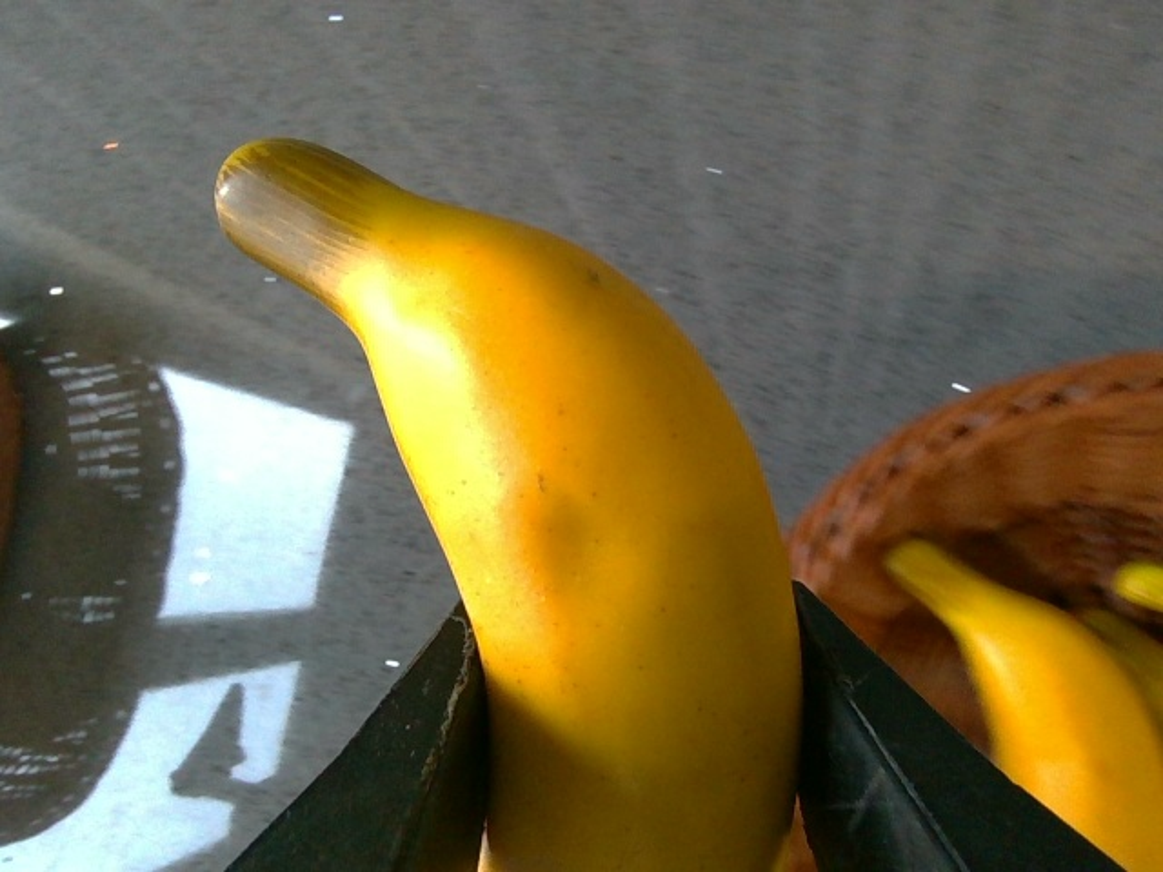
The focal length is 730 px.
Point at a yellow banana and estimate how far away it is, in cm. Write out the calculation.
Location: (1076, 740)
Opposite edges: (991, 729), (1115, 661)
Size in pixels = √((1115 − 991)² + (729 − 661)²) = 141 px
Physical size ≈ 3.8 cm
Depth = focal length × physical size ÷ size in pixels = 730 × 3.8 ÷ 141 = 19.7 cm
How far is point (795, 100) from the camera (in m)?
0.299
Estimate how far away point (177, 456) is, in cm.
35.4
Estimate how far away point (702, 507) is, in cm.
7.7
